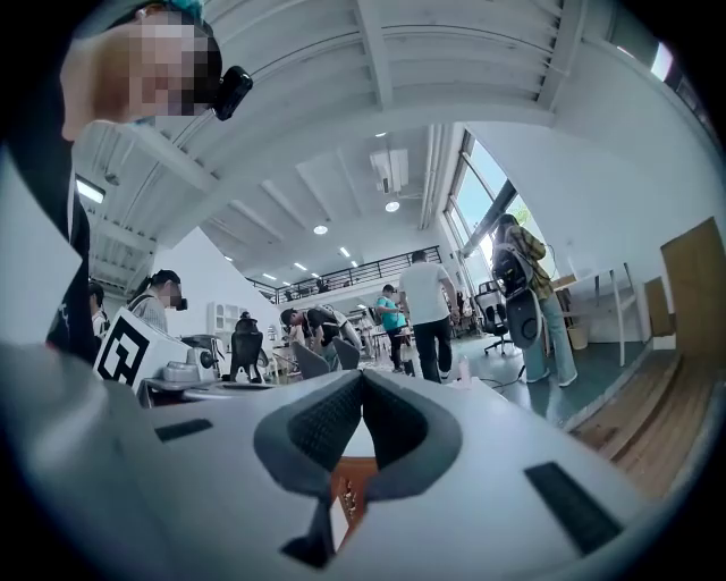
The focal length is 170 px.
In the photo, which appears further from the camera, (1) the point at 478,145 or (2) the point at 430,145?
(2) the point at 430,145

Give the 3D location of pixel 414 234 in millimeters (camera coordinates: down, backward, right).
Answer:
(-2026, -6331, 2006)

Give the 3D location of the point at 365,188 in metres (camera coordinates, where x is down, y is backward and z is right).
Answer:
(-3.210, -5.171, 0.092)

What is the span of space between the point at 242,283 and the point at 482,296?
5.226 m

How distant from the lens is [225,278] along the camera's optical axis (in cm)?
332.9

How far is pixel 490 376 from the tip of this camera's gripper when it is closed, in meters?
2.205

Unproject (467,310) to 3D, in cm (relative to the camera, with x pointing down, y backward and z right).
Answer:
(70.0, -449.0, 305.5)

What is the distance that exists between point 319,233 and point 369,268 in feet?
7.569

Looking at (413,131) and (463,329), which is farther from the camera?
(463,329)

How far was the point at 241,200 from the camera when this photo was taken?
443.9cm

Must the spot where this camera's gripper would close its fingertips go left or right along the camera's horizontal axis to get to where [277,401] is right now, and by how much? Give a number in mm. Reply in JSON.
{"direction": "left", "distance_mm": 31}

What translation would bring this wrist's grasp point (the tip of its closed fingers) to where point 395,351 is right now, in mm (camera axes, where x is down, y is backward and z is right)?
(1061, -2685, 561)

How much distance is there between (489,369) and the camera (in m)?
1.701

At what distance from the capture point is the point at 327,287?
660.3cm

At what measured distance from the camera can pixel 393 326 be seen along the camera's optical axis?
112.54 inches

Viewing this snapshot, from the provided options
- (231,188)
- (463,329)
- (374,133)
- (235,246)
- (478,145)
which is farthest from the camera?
(235,246)

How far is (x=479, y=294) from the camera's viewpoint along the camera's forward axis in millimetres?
2355

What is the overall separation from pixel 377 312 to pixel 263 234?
18.263 feet

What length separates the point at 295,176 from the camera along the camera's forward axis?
4.358 m

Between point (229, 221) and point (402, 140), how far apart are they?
605.7cm

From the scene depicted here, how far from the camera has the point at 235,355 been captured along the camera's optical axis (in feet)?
4.488

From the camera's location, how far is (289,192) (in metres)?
4.806

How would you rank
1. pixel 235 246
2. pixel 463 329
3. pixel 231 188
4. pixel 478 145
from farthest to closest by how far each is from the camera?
pixel 235 246, pixel 463 329, pixel 478 145, pixel 231 188

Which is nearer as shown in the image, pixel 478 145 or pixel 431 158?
pixel 478 145

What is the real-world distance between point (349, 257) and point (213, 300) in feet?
15.904

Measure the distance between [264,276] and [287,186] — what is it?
414.1cm

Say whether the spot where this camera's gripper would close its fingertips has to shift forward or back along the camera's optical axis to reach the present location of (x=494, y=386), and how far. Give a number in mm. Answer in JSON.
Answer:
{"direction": "forward", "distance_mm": 1134}
